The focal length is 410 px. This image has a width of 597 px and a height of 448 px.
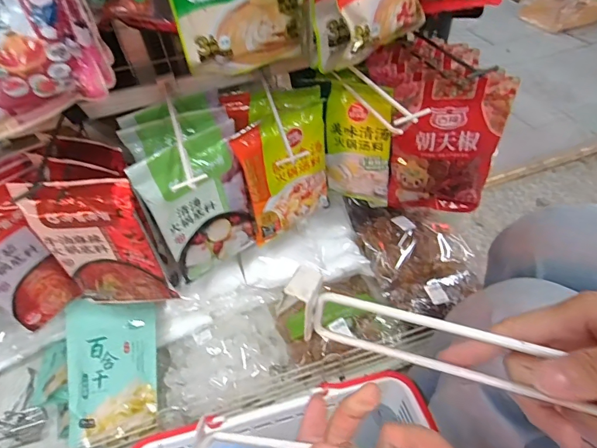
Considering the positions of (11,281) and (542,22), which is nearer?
(11,281)

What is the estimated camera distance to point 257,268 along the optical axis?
74.2 centimetres

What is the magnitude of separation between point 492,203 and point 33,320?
1.124 metres

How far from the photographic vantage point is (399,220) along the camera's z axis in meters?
0.777

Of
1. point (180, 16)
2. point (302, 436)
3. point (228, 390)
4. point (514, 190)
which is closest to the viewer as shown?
point (302, 436)

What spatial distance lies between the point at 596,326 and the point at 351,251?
0.560 meters

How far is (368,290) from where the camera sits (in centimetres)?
77.0

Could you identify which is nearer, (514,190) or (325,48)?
(325,48)

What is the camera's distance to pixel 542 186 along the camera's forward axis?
1170mm

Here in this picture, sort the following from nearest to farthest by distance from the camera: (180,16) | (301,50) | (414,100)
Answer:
(180,16) → (301,50) → (414,100)

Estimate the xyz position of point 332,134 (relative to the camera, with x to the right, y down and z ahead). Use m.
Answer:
(0.057, -0.150, 0.686)

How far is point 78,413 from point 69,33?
0.550 meters

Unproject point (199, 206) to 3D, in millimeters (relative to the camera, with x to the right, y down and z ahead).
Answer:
(-143, -25, 587)

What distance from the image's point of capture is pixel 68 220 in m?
0.517

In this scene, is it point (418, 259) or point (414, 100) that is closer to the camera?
point (414, 100)

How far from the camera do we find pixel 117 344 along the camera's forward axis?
664 mm

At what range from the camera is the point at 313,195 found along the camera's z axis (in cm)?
69.5

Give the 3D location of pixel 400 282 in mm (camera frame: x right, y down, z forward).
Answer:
(188, 108, 761)

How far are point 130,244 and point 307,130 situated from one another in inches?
12.00

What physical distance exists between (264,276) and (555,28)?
1844 millimetres

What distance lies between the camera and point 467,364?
0.255 m

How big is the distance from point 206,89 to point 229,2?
18.7cm

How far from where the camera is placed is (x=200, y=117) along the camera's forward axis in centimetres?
59.1
